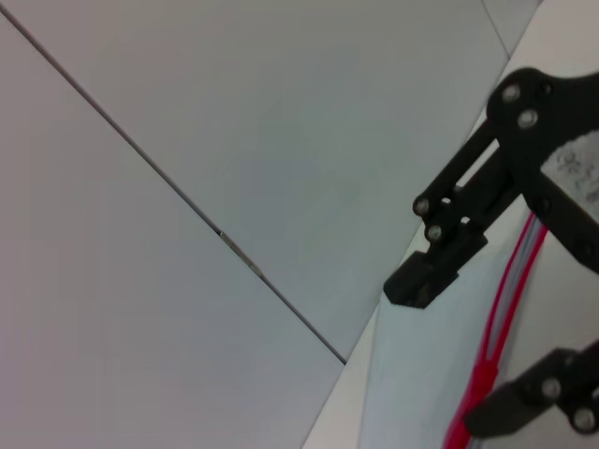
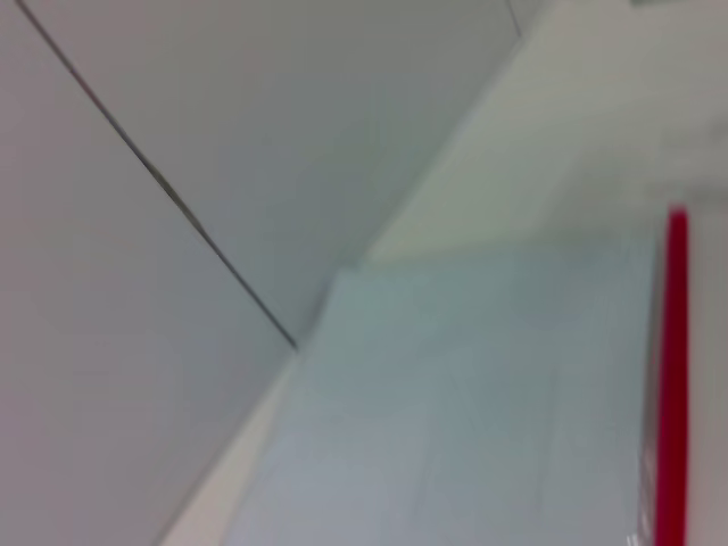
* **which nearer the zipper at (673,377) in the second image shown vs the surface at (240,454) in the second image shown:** the zipper at (673,377) in the second image shown
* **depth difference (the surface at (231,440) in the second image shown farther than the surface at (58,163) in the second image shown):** 9.1 cm
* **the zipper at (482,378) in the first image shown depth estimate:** 39.3 cm
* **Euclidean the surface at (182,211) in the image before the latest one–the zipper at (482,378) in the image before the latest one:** 23.3 cm
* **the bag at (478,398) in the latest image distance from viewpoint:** 37.4 cm
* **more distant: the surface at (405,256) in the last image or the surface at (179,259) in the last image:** the surface at (405,256) in the last image
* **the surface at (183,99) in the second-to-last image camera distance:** 37.0 cm
